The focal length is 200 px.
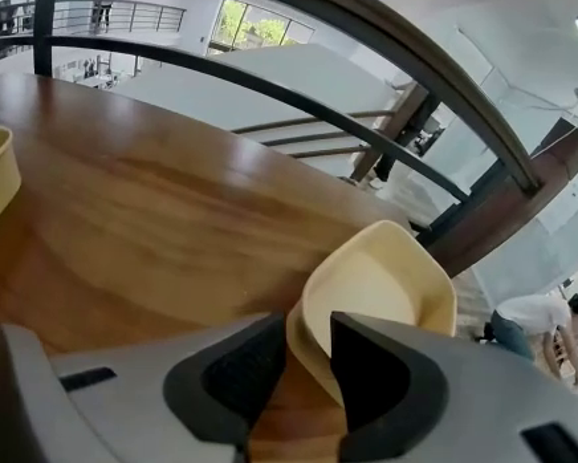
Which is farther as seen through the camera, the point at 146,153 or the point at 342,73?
the point at 342,73

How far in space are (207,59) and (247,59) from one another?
1.60 metres

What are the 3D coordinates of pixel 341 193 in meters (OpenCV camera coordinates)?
(0.080, -0.059, 0.294)

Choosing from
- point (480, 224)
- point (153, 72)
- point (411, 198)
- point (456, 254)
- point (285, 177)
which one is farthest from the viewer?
point (411, 198)

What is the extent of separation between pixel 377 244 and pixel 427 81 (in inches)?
14.10

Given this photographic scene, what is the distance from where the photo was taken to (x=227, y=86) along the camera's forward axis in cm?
147.8

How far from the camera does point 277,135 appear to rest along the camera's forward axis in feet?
5.99

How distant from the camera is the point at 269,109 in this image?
1.61 m

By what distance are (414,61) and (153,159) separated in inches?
17.65

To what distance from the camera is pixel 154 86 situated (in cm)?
143.8

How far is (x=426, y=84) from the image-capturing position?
0.925 feet

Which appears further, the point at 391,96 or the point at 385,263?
the point at 391,96

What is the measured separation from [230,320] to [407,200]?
9.210 feet

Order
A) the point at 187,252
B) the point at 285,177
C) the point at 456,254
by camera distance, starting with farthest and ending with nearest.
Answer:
the point at 456,254 → the point at 285,177 → the point at 187,252

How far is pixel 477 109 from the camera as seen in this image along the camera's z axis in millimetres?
284

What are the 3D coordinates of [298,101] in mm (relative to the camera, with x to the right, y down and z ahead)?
(16, -261, 355)

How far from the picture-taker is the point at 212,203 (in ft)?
0.63

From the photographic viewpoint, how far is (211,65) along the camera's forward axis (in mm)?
307

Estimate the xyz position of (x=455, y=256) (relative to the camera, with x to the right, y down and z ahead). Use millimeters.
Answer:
(700, 120, 688)

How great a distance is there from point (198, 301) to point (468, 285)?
268.9 cm

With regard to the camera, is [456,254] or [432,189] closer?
[456,254]

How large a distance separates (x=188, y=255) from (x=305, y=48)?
6.532 ft

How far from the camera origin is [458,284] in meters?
1.67
